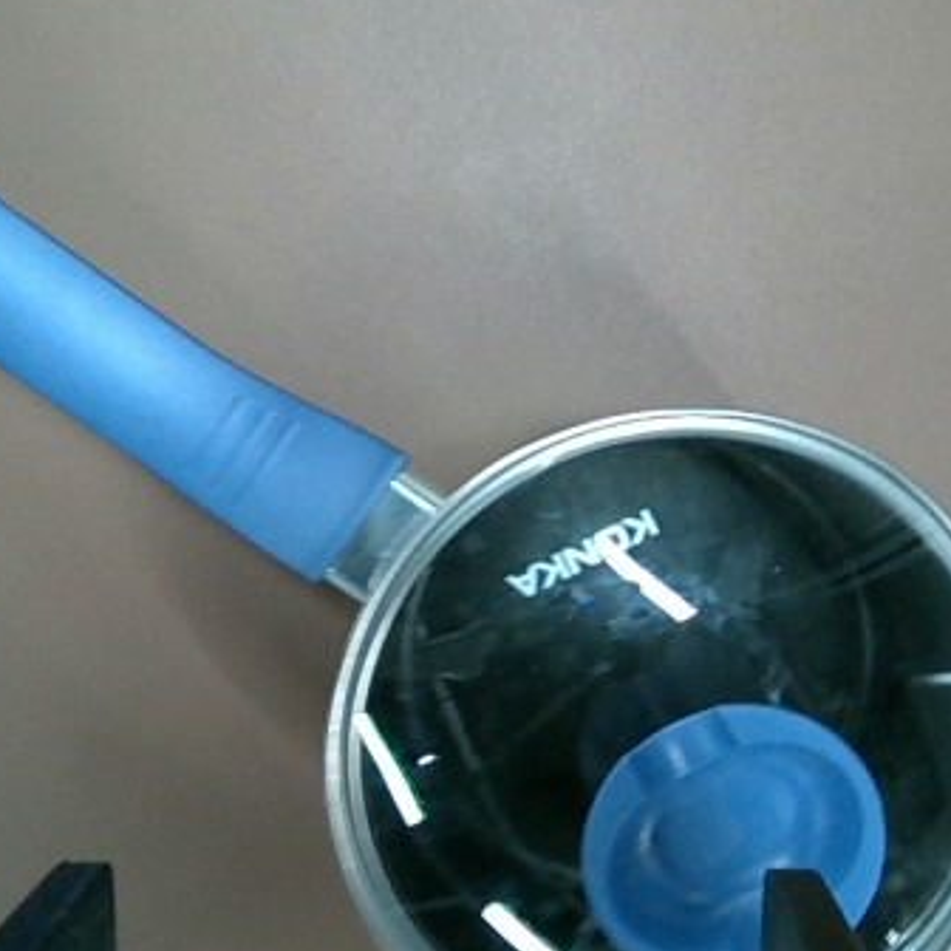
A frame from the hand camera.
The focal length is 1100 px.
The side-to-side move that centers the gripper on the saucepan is two inches right.
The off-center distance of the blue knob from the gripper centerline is two inches right.
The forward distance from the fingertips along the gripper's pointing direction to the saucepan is two inches.
